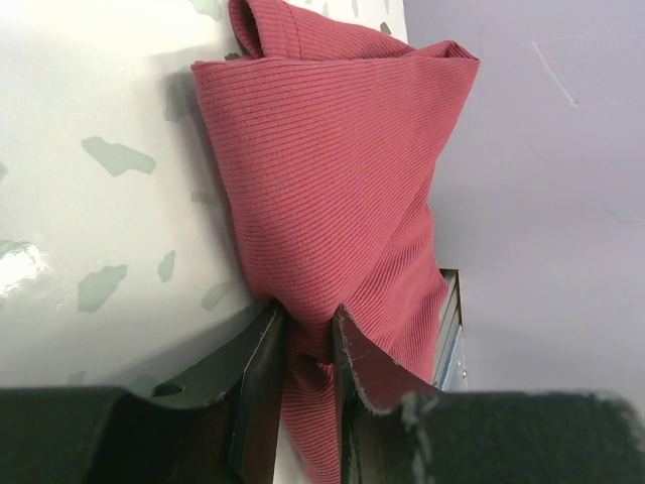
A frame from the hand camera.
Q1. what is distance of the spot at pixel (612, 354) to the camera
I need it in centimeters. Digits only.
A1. 40.5

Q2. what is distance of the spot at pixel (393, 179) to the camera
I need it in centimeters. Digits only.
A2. 17.6

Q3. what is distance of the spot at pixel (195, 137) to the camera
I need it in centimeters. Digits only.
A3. 11.4

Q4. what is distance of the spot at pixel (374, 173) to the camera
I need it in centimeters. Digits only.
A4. 16.0

